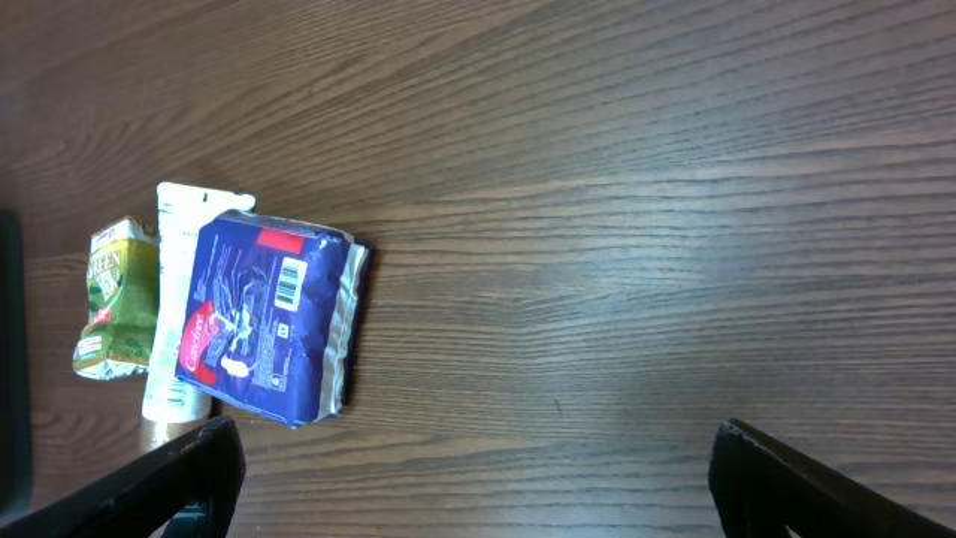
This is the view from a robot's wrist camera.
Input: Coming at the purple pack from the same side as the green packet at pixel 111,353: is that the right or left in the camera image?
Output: left
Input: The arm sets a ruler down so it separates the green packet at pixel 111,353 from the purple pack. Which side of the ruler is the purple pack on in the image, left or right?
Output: right
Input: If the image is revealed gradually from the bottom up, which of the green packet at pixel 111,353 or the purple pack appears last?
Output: the purple pack
